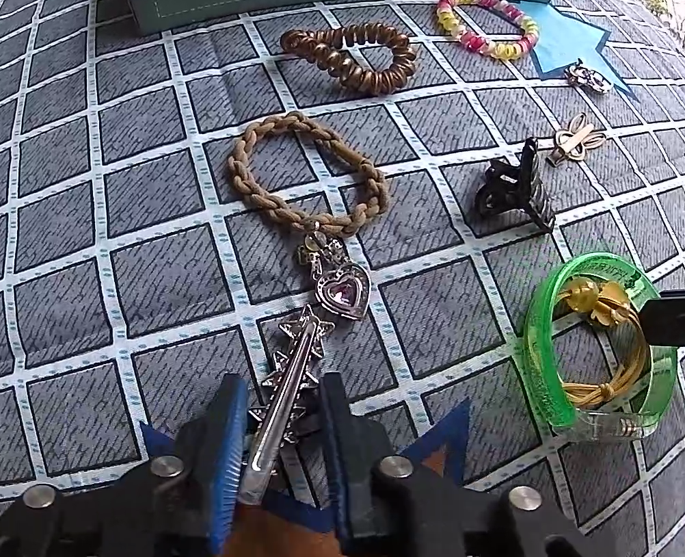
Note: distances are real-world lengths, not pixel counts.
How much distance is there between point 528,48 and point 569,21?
90 millimetres

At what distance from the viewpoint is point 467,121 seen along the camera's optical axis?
0.176m

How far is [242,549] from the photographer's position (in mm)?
105

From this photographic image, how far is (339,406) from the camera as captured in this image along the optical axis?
0.100 m

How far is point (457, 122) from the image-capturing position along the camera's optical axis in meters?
0.175

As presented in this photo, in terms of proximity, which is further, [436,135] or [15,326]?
[436,135]

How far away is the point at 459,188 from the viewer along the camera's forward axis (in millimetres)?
160

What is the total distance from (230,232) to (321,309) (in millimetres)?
41

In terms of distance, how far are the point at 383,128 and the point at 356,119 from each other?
12mm

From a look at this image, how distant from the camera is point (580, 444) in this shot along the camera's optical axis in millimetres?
129

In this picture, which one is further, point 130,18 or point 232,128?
point 130,18

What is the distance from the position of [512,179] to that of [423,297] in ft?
0.191

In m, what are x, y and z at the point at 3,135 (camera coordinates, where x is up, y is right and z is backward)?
(0.071, -0.161, -0.147)

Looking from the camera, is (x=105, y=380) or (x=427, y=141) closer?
(x=105, y=380)

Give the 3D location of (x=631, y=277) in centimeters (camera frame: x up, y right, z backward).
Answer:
(0.0, 12.4, -14.9)

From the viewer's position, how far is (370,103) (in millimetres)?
173

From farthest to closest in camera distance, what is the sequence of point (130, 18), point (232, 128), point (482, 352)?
point (130, 18) > point (232, 128) > point (482, 352)

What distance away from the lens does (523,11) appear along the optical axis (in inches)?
8.97

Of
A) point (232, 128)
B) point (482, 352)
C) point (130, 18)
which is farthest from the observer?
point (130, 18)

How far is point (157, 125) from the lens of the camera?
15.7 cm

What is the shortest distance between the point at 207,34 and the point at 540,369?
210mm

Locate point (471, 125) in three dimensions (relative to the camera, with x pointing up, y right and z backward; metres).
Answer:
(0.067, 0.059, -0.174)

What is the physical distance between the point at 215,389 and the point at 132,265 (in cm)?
5.2
